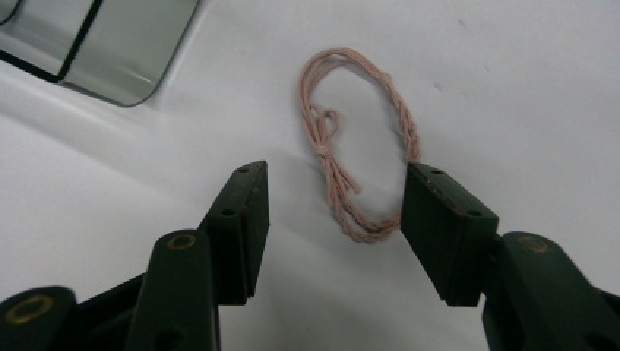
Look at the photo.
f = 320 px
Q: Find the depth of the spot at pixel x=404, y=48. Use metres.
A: That's 0.124 m.
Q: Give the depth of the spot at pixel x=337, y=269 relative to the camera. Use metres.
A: About 0.123 m from the camera.
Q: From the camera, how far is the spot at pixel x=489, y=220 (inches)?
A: Approximately 2.7 in.
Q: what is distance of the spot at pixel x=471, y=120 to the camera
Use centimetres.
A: Looks like 12.4 cm.
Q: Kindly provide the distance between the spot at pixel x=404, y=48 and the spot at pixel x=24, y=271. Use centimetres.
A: About 16.9 cm apart.
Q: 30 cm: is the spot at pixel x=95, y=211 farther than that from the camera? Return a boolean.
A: false
